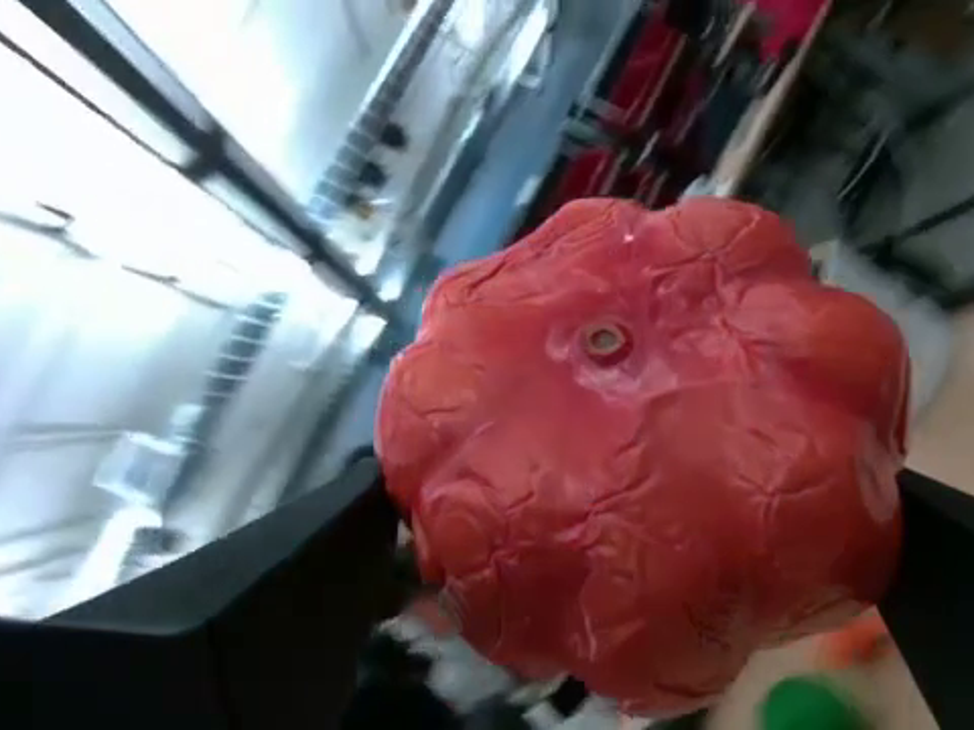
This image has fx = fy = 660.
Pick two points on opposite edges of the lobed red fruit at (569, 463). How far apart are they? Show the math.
True span ≈ 7.1 cm
Edges: (382, 467), (904, 458)
Apparent span = √((904 - 382)² + (467 - 458)²) = 522 px
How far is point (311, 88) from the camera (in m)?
3.66
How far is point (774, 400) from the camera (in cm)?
8.1
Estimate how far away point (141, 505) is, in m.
3.65
